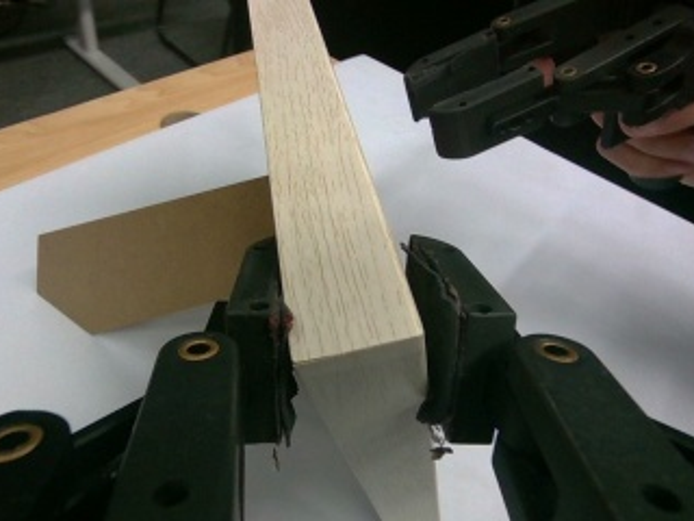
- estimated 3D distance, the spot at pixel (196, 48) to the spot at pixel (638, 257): 174.8 centimeters.
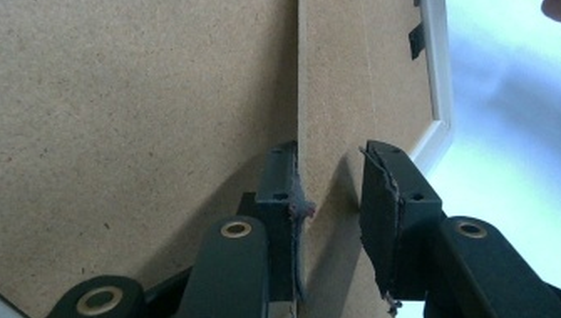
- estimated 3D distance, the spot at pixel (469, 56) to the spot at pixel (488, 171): 12.4 centimeters.
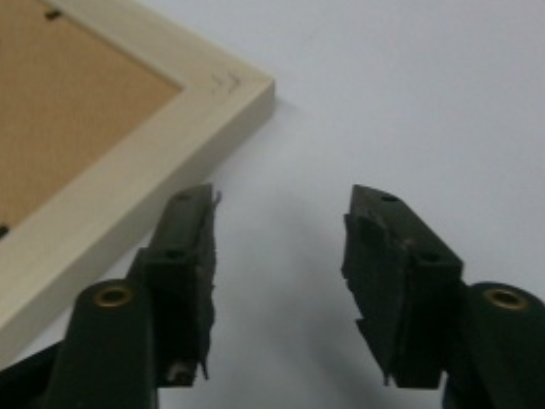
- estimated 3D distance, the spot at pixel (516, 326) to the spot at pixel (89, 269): 11.2 centimeters.
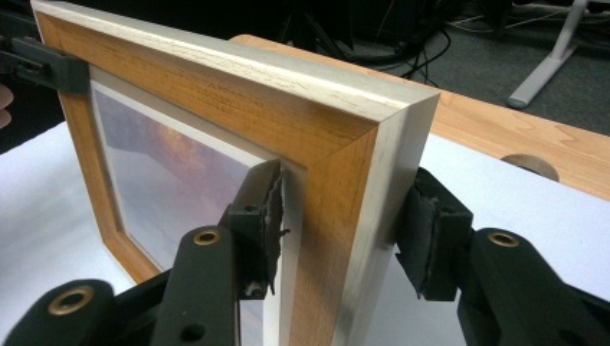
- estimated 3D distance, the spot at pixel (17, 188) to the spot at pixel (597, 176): 61.6 centimeters.
